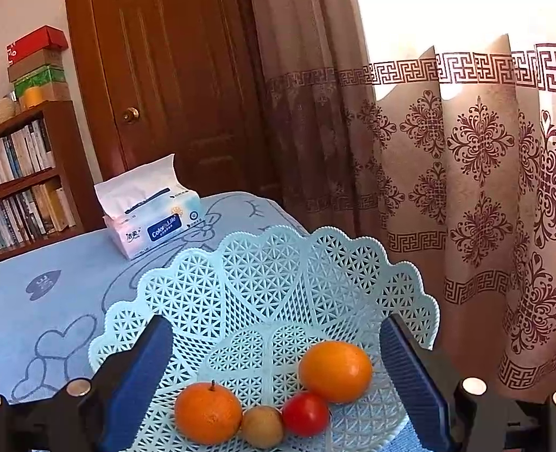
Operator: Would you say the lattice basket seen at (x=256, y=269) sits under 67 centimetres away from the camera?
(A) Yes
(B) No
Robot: A
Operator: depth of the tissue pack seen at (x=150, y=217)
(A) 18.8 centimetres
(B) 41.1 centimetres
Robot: B
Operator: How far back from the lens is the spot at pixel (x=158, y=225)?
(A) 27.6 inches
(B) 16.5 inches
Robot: B
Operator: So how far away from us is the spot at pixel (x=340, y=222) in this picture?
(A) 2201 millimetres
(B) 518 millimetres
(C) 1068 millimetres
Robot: C
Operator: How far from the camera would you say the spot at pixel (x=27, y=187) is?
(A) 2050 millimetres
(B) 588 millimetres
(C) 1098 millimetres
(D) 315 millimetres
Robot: C
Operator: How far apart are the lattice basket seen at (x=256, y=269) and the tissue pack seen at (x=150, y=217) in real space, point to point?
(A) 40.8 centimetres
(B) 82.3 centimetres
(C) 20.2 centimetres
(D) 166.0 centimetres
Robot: C
